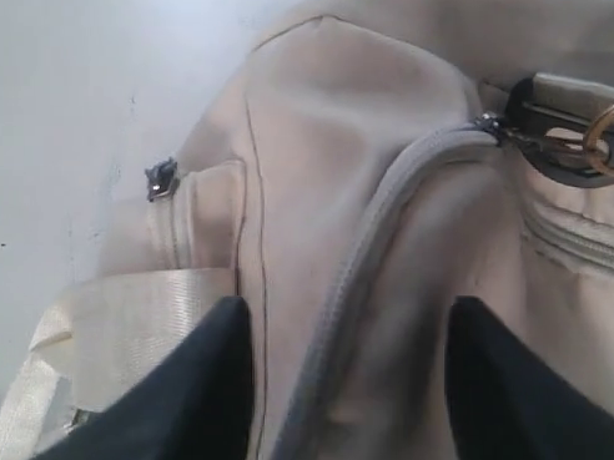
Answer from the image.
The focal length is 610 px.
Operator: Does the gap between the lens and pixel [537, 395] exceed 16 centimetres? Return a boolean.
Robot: False
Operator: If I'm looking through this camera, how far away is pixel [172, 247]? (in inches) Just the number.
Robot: 7.2
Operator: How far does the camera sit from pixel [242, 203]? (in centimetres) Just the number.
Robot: 16.8
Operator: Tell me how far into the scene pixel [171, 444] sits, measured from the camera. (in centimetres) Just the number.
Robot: 7.4
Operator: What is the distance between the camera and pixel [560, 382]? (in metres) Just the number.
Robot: 0.085
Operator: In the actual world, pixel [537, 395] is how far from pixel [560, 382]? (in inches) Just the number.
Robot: 0.2
